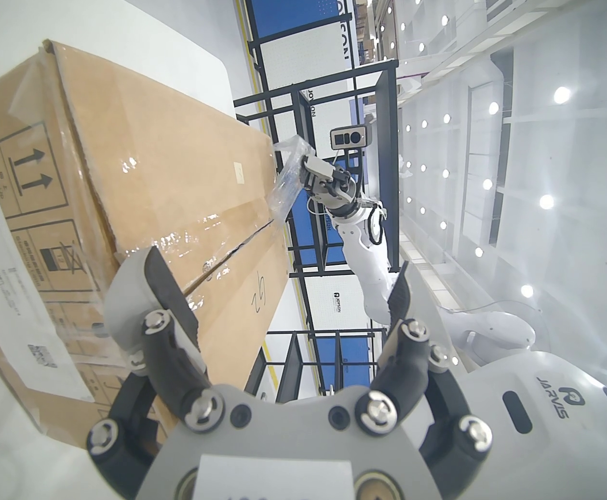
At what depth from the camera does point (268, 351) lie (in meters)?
2.166

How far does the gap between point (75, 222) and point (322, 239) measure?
111.7cm

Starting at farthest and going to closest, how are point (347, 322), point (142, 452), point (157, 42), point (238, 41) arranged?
point (347, 322), point (238, 41), point (157, 42), point (142, 452)

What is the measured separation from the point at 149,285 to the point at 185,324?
0.019 m

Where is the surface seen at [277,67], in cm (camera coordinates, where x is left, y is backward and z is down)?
(28.5, -250.6, -203.2)

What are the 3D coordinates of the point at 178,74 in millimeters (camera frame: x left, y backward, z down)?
(220, -384, -311)

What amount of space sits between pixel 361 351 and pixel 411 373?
12.513ft

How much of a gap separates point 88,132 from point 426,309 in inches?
5.70

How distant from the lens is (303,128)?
0.892 m

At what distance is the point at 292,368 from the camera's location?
1.591m

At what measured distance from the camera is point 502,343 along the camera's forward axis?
1.583 feet

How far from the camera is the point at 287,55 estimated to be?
245.1 centimetres

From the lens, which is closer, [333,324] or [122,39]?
[122,39]

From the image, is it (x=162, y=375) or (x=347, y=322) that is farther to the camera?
(x=347, y=322)

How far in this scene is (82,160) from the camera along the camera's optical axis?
76 mm

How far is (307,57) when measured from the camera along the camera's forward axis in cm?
243.9

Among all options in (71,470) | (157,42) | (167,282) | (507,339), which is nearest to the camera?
(167,282)

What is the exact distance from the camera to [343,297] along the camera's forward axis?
3327 millimetres

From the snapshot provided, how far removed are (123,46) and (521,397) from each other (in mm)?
766

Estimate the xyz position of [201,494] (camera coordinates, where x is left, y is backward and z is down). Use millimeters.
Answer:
(20, -40, 48)

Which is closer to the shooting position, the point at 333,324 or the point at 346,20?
the point at 346,20

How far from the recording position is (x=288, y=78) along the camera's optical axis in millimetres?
2543

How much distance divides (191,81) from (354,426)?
570 mm
